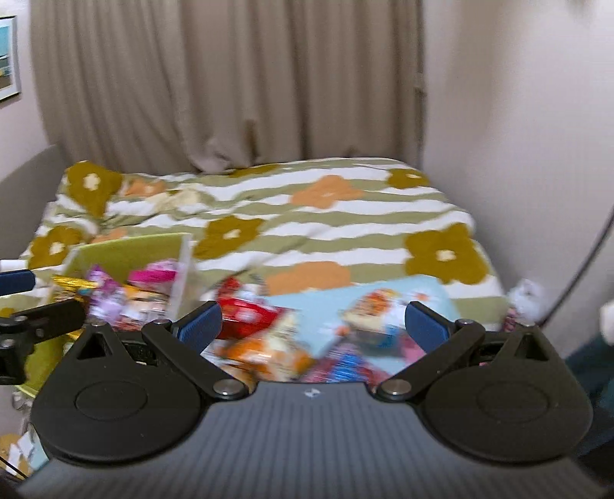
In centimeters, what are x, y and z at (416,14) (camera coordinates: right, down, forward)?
(52.9, -110.5, 103.3)

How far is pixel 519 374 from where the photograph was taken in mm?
50

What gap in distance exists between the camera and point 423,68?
1.211 metres

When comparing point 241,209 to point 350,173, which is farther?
point 350,173

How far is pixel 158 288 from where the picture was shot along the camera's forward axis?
1.284ft

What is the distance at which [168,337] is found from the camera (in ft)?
0.253

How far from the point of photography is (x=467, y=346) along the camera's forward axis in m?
0.070

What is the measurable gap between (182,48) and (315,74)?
0.665 meters

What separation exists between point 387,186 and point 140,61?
4.401 ft

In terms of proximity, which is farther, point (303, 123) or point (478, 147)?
point (303, 123)

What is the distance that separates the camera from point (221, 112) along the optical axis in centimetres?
124.3

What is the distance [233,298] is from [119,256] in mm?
245

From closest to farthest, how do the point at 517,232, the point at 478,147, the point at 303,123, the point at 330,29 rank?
1. the point at 517,232
2. the point at 478,147
3. the point at 330,29
4. the point at 303,123

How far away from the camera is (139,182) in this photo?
3.836 ft

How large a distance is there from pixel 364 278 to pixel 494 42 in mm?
947

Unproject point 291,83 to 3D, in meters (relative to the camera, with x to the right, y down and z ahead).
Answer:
(-0.090, -0.743, 1.250)

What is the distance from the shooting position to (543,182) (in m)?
0.642

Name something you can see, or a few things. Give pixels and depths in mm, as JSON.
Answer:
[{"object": "bed", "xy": [307, 230], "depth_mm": 922}]
